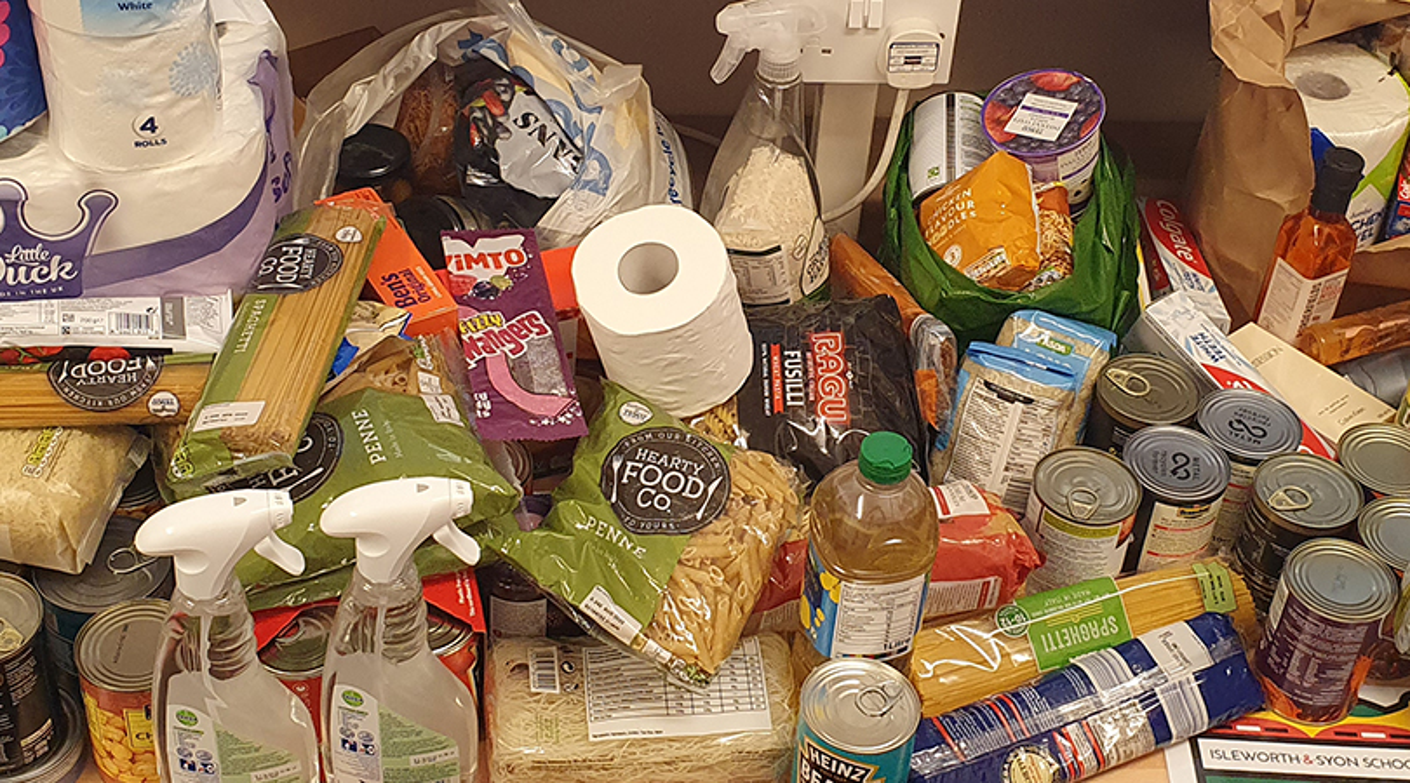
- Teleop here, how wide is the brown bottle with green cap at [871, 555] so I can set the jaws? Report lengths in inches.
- 3.3 in
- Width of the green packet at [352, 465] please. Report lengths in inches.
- 7.3 in
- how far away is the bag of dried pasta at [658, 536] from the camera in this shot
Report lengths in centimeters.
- 150.5 cm
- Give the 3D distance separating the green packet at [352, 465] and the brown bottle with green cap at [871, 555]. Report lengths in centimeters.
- 35.6 cm
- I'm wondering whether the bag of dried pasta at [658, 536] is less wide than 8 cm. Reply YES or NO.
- NO
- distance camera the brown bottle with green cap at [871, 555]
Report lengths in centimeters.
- 146.2 cm
